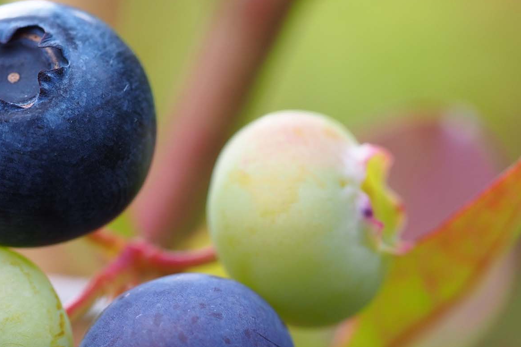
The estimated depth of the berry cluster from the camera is 62 mm.
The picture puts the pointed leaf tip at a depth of 81 mm.
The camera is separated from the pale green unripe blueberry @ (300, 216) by 69 mm.
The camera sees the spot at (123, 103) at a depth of 65 mm.
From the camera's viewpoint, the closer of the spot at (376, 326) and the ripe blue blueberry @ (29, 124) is the ripe blue blueberry @ (29, 124).
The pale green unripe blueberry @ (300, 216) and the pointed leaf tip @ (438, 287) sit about 17 mm from each other.
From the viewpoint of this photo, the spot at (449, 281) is 81 mm away.
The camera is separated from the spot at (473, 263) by 79 mm.
